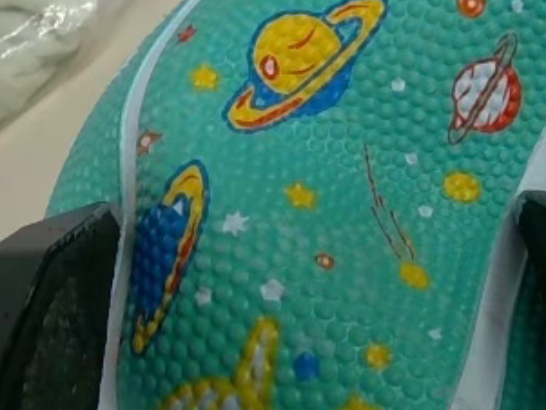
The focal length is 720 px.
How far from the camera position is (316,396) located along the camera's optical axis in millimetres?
80

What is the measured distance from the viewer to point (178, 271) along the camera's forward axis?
0.300ft

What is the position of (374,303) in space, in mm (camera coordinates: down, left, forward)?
(11, -12, 86)

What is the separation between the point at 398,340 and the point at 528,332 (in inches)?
0.72

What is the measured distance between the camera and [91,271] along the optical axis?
8.8cm

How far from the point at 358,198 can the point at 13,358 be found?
0.161 ft

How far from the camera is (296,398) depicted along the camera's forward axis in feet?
0.265

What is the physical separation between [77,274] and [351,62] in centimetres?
5.0

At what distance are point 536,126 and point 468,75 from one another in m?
0.012

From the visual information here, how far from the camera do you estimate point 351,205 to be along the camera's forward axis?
9.4 centimetres

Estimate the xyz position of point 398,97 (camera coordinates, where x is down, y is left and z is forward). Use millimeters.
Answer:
(-15, -18, 103)

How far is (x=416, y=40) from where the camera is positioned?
0.105 metres

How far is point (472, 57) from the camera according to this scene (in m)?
0.105

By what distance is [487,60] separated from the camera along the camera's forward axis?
105 mm

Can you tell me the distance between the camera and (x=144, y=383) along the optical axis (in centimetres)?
9.1

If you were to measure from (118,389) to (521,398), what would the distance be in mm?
49

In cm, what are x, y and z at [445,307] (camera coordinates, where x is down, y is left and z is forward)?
(1.2, -2.0, 8.8)

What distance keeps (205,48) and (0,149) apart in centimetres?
31.6
